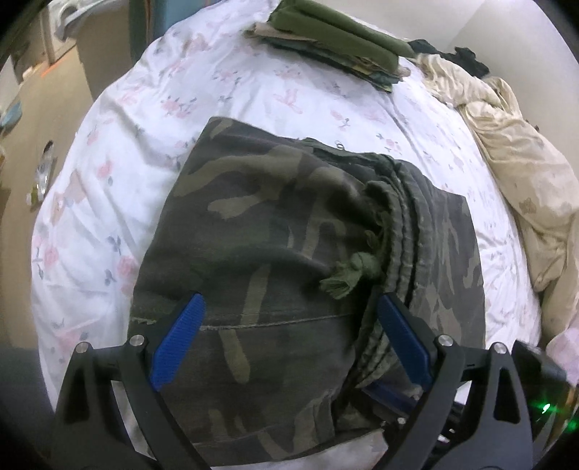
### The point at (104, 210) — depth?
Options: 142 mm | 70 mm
142 mm

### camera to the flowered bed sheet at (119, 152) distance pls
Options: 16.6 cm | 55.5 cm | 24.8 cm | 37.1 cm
16.6 cm

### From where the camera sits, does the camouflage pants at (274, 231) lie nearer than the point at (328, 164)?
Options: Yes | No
Yes

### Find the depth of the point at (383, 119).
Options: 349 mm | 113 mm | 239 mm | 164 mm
349 mm

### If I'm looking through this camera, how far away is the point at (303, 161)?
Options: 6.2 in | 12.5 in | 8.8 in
6.2 in

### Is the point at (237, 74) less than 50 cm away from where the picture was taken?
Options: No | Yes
Yes

